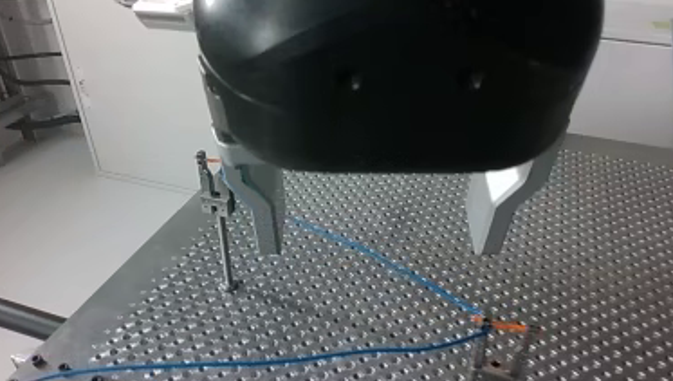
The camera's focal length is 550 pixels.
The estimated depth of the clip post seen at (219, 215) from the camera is 0.547 metres.
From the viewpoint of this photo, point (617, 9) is 1.308 metres away.
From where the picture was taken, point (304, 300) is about 0.585 metres away.
